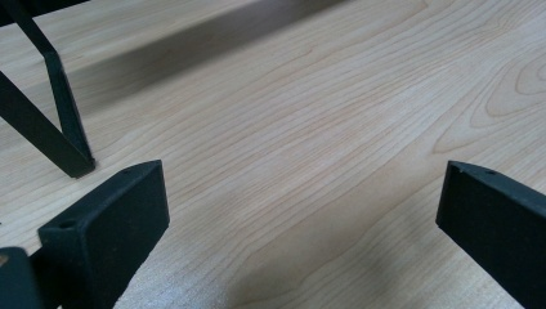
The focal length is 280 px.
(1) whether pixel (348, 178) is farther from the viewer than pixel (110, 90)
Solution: No.
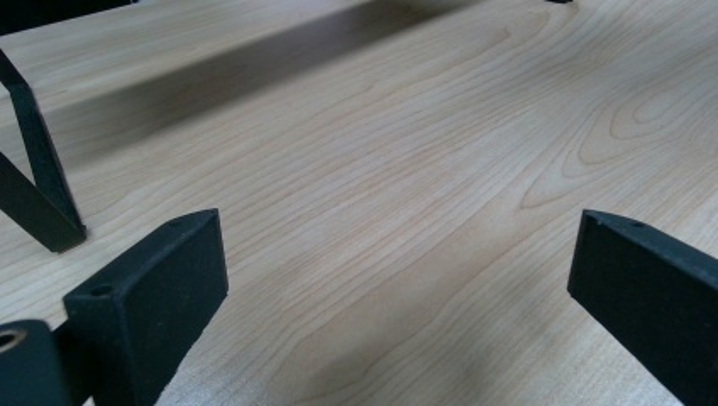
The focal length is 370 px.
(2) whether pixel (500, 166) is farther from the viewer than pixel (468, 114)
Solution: No.
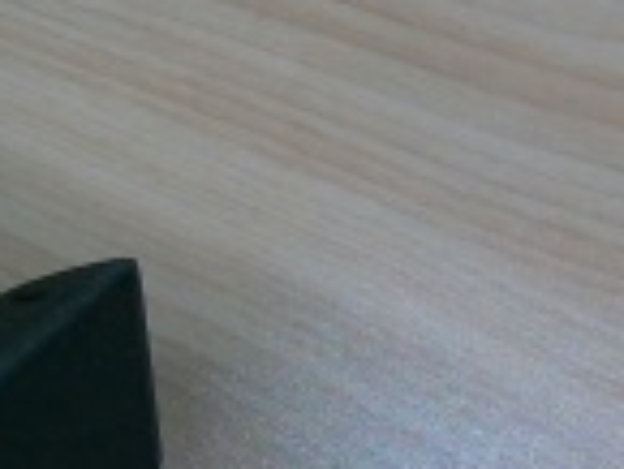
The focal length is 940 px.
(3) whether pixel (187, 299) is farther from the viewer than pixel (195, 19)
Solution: No.
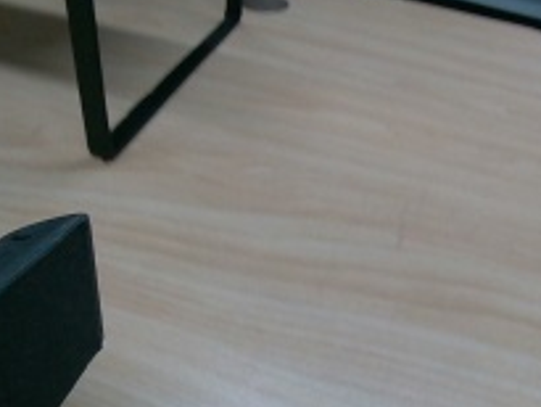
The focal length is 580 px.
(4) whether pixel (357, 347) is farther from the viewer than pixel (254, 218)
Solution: No.
